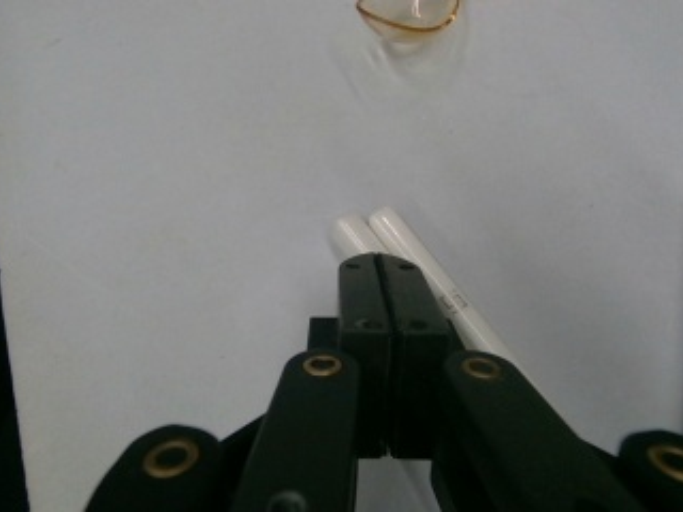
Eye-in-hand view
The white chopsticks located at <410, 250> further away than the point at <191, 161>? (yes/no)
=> no
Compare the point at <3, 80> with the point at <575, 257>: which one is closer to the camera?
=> the point at <575, 257>
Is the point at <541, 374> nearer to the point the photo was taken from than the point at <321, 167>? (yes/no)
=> yes
